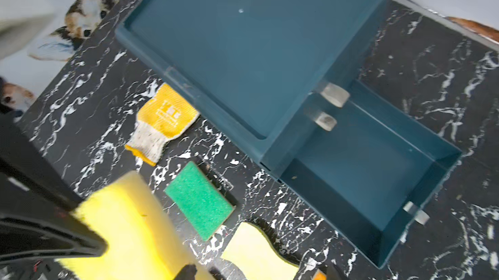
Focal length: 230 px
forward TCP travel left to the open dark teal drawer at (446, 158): 22.4 centimeters
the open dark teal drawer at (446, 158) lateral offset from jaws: 26.3 centimeters right
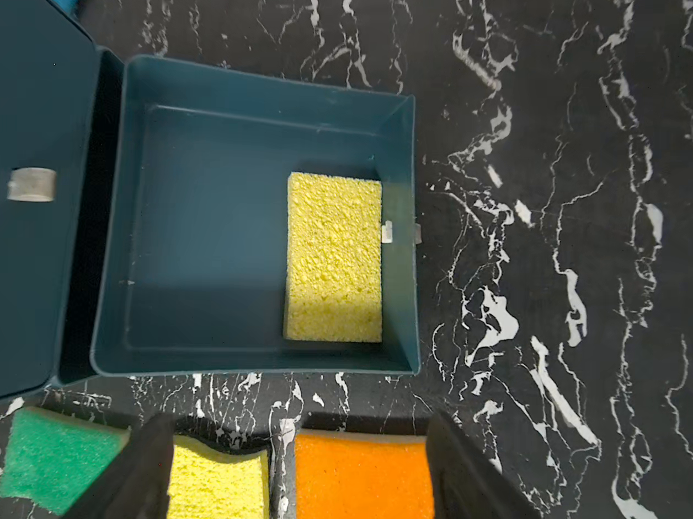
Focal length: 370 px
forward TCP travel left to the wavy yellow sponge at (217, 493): 11.0 centimeters
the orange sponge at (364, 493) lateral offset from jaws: 4.5 centimeters right
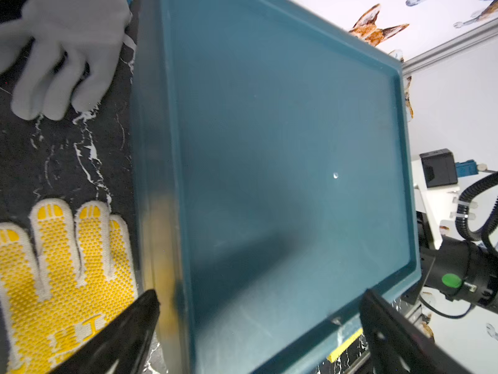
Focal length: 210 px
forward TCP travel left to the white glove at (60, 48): 18.4 centimeters
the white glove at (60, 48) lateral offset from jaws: 20.4 centimeters left
